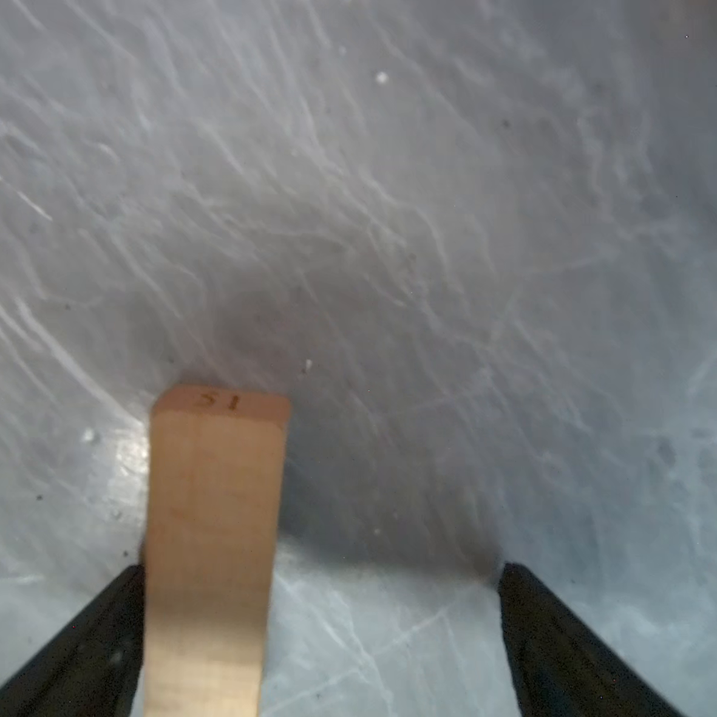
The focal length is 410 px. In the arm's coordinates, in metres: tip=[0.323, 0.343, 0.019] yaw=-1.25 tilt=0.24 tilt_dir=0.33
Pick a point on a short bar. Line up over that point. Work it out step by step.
Short bar: pixel (210, 554)
Going straight down, the gripper lands at: (321, 573)
Gap right in the image ≈ -0.022 m
Gap up in the image ≈ 0.017 m
Image right, in the arm's axes = (cos(yaw), sin(yaw)) = (cos(-1.25), sin(-1.25)) = (0.315, -0.949)
Image up, in the arm's axes = (-sin(yaw), cos(yaw)) = (0.949, 0.315)
Move = gap right * image right + gap up * image up = -0.022 * (0.315, -0.949) + 0.017 * (0.949, 0.315) = (0.009, 0.026) m
Target = tip + move = (0.323, 0.343) + (0.009, 0.026) = (0.332, 0.369) m
Length of the move = sqrt(0.009^2 + 0.026^2) = 0.028 m
Lined up already (within 0.02 m)? 0.028 >= 0.02, so no
